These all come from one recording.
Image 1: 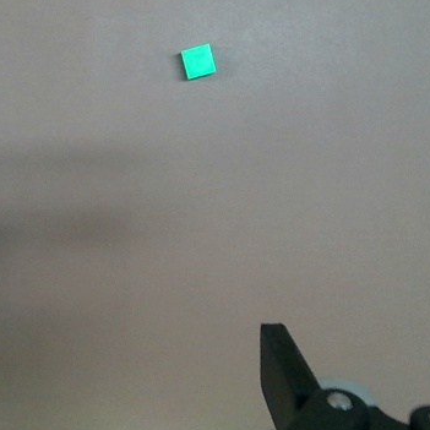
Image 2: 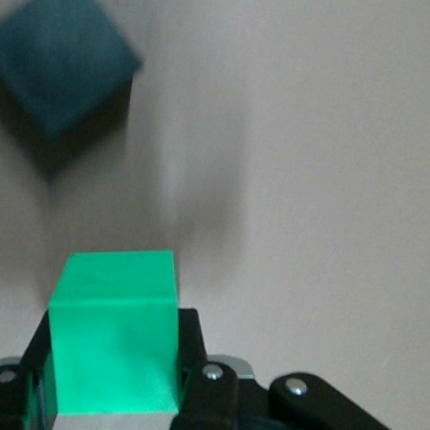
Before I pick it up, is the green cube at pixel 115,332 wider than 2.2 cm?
Yes
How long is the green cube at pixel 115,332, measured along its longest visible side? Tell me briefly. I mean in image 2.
Around 4.7 cm, longest side.
